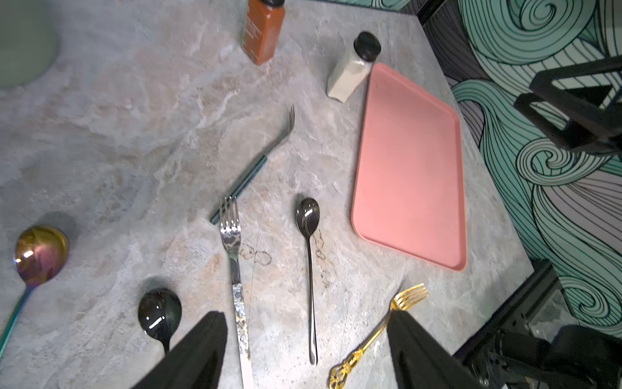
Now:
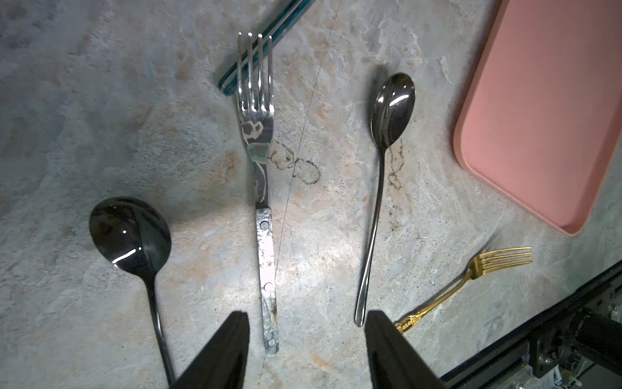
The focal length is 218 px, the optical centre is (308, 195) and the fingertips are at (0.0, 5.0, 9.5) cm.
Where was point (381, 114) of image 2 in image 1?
[301, 219]
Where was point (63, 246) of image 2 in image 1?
[117, 326]
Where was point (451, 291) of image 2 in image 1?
[382, 328]
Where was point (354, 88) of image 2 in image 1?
[285, 207]
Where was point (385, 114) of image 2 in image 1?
[303, 219]
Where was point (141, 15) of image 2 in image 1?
[172, 196]
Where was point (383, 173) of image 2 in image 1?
[310, 251]
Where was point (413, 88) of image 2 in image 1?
[316, 203]
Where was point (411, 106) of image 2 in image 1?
[318, 212]
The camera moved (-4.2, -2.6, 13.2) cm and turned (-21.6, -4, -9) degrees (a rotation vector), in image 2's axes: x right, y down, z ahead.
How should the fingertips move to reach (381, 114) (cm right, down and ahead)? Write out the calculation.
Match in image 1: (301, 219)
Lens distortion: small
With the camera's turn undone = (301, 219) rotated by (21.6, 4, 9) degrees = (319, 135)
Parallax in x = 319 - 381 = -62 px
Pixels from centre = 319 - 308 = 11 px
Depth = (focal length · move right - pixels from centre · move ahead) / parallax = (218 · (-4.2) - 11 · 13.2) / (-62) = (-915.6 - 145.2) / (-62) = -1060.8 / (-62) = 17.1 cm
Right of the camera ≈ 5.8 cm
Down from the camera ≈ -6.0 cm
From the fingertips = (right, down, depth) - fingertips = (5.8, -6.0, 17.1) - (0.0, 5.0, 9.5) = (5.8, -11.0, 7.6) cm
If I closed now, would that point be between the fingertips? no
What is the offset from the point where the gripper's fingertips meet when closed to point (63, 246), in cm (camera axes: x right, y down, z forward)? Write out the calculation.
Match in image 1: (117, 326)
Lens distortion: small
With the camera's turn undone = (117, 326) rotated by (21.6, 4, 9) degrees = (152, 203)
Parallax in x = 152 - 63 = 89 px
Pixels from centre = 152 - 308 = -156 px
Depth = (focal length · move right - pixels from centre · move ahead) / parallax = (218 · (-4.2) - (-156) · 13.2) / 89 = (-915.6 - (-2059.2)) / 89 = 1143.6 / 89 = 12.8 cm
Right of the camera ≈ -14.5 cm
Down from the camera ≈ 2.8 cm
From the fingertips = (right, down, depth) - fingertips = (-14.5, 2.8, 12.8) - (0.0, 5.0, 9.5) = (-14.5, -2.2, 3.3) cm
If I closed now, would that point be between the fingertips? no
